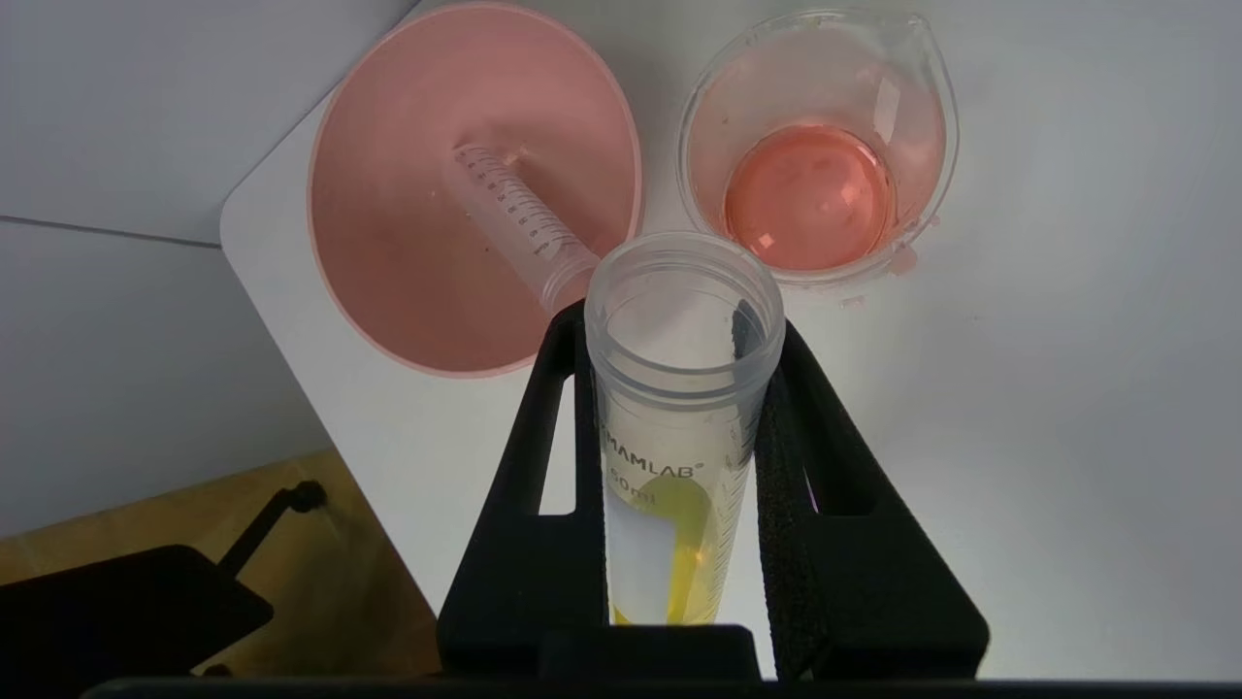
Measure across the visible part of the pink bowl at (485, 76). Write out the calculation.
Physical size ≈ 14.9 cm
Opposite edges: (352, 322), (584, 42)
Apparent size = √((584 − 352)² + (322 − 42)²) = 364 px
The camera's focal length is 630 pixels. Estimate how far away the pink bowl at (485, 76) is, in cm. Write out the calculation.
Distance from the camera = focal length × physical size ÷ apparent size = 630 × 14.9 ÷ 364 = 25.8 cm
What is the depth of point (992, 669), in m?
0.274
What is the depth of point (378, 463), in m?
0.363
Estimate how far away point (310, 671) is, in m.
1.289
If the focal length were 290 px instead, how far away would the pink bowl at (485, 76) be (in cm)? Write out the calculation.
Distance from the camera = focal length × physical size ÷ apparent size = 290 × 14.9 ÷ 364 = 11.9 cm
